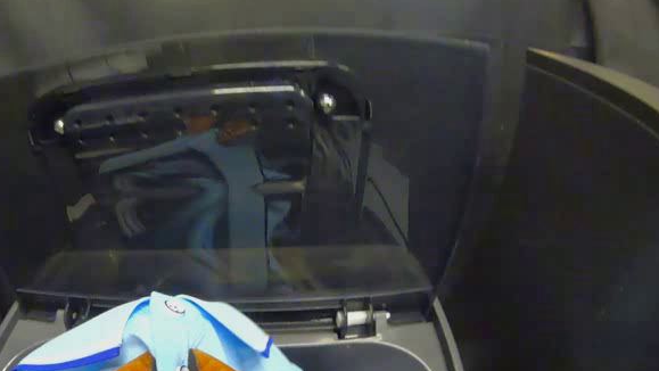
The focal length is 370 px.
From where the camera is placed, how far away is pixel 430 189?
0.237 m

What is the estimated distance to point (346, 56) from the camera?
7.25 inches

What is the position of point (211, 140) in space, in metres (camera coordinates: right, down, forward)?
(-0.064, -0.029, 0.196)

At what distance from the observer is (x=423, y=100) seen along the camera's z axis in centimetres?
20.3

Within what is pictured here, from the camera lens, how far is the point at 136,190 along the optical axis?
208mm

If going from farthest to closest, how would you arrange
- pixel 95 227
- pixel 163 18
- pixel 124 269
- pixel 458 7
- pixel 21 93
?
1. pixel 458 7
2. pixel 163 18
3. pixel 124 269
4. pixel 95 227
5. pixel 21 93

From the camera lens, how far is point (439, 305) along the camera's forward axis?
0.267m

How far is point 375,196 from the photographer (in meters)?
0.234

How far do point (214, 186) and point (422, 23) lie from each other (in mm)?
713

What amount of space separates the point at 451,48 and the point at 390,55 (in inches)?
1.50

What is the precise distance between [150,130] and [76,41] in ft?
1.745

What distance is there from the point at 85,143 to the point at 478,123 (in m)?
0.239

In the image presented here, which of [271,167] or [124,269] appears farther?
[124,269]

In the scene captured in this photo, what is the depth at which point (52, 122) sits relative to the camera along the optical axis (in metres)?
0.171

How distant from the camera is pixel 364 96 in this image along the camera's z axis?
197 millimetres

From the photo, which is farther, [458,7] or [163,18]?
[458,7]

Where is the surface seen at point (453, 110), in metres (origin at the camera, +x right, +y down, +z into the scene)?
(0.077, -0.048, 0.209)

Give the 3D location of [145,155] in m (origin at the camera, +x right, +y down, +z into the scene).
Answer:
(-0.105, -0.021, 0.195)

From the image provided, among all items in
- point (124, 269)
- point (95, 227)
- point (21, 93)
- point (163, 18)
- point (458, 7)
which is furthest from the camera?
point (458, 7)

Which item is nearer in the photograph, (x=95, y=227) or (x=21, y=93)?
(x=21, y=93)

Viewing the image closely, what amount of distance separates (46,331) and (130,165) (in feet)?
0.550

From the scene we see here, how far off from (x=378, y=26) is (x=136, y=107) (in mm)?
668

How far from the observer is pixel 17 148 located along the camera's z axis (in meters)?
0.174
